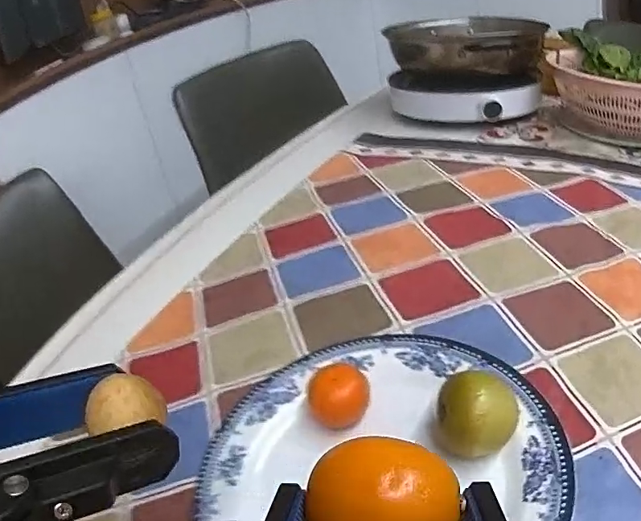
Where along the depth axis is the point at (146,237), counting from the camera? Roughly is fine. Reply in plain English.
The distance between the camera and the point at (146,237) comes out to 1159 millimeters.
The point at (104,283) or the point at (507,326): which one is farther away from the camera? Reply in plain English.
Looking at the point at (104,283) and the point at (507,326), the one further back is the point at (104,283).
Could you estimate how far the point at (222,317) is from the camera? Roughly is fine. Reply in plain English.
The distance between the lens and the point at (222,317) is 432 millimeters.
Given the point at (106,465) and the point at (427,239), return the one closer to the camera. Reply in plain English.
Comparing the point at (106,465) and the point at (427,239), the smaller distance from the camera belongs to the point at (106,465).
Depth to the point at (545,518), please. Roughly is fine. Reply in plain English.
The picture puts the point at (545,518) at a depth of 205 millimeters.
